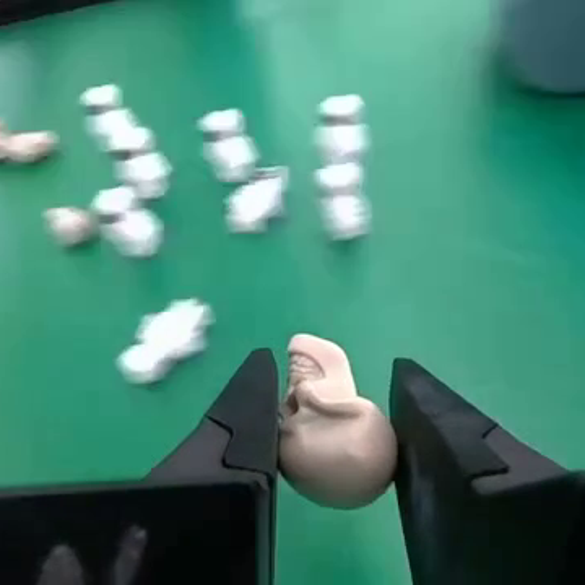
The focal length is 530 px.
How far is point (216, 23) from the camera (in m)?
0.361
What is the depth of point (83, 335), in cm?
21.2
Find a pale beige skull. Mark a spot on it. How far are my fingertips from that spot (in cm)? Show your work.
Where the fingertips would meet: at (336, 384), depth ≈ 10.9 cm
Pale beige skull: at (333, 442), depth ≈ 8.8 cm
Ahead = object depth - fingertip depth = 8.8 - 10.9 = -2.1 cm
Right of the fingertips ≈ -0.2 cm
Down from the fingertips ≈ 0.6 cm
Distance = √(ahead² + right² + down²) = √((-2.1)² + (-0.2)² + 0.6²) = 2.2 cm
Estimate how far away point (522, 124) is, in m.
0.260
